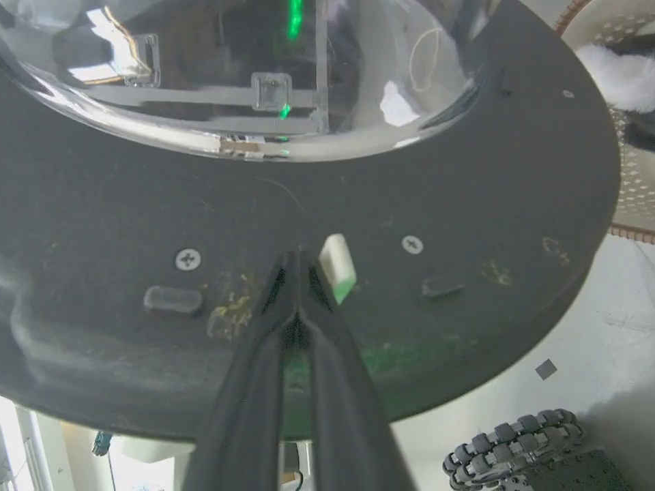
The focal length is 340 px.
i need the depth for the surface at x=13, y=253
Reply in plain English. -> Around 107 millimeters.
Does the surface at x=604, y=442 appear closer to the camera than the surface at x=183, y=245 in this picture? -> no
the surface at x=641, y=322 vs the surface at x=576, y=425, which is further away
Reply in plain English. -> The farther one is the surface at x=576, y=425.
How far is the surface at x=142, y=194 from me, looking through this camera? Reply in plain English. -> Around 133 millimeters.
Estimate the real-world distance between the surface at x=576, y=425 and the surface at x=641, y=322. Reply in plain English. -> Best guess: 185 millimeters.
Estimate the distance between the camera and the surface at x=147, y=160. Reply in plain English. -> I'd estimate 142 millimeters.
